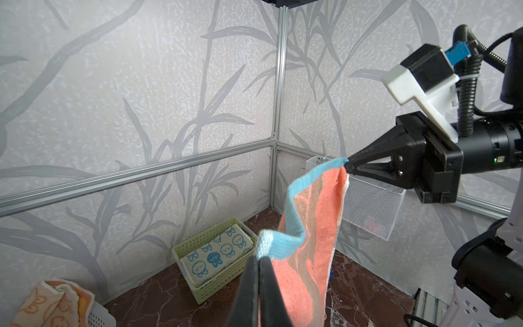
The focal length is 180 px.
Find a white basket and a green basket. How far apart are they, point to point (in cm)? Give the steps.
White basket: at (373, 200), depth ≈ 63.9 cm
Green basket: at (202, 292), depth ≈ 59.1 cm
Difference in the image plane ≈ 63.9 cm
Depth difference = 63.9 - 59.1 = 4.8 cm
Total distance = sqrt(difference in the image plane^2 + depth difference^2) = sqrt(63.9^2 + 4.8^2) = 64.1 cm
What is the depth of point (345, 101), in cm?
72.9
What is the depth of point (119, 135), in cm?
53.8
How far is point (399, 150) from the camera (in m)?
0.214
